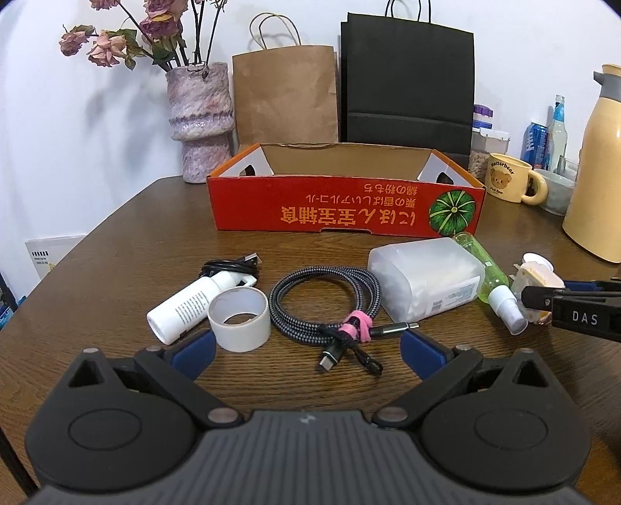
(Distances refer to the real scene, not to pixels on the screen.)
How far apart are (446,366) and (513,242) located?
0.344 metres

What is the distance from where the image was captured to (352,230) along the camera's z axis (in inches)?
13.44

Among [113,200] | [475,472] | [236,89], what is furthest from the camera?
[113,200]

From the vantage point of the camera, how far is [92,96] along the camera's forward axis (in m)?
0.517

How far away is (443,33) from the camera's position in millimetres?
378

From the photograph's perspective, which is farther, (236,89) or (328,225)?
(236,89)

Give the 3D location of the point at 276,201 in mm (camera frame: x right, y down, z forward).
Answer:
(-37, -66, 327)

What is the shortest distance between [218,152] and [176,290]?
0.373m

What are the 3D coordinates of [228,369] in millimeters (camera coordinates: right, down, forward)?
(-55, 75, 182)

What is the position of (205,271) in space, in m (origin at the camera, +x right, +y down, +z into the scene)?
(-0.090, 0.011, 0.242)

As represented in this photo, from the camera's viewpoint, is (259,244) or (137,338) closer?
(137,338)

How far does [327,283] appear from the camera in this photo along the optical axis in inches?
10.39

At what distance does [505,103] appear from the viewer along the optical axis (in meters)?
0.530

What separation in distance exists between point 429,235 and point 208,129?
1.397 feet

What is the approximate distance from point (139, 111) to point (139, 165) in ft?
0.472

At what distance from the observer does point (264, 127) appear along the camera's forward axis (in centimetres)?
53.8

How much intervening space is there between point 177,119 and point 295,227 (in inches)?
13.66

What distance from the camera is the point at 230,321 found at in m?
0.221

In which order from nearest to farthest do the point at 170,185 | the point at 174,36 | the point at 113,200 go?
the point at 174,36 < the point at 170,185 < the point at 113,200

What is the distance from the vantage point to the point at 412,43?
15.69 inches

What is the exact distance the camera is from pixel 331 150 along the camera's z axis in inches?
19.92

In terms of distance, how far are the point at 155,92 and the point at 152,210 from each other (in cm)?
34.3

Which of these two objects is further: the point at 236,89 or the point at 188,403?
the point at 236,89
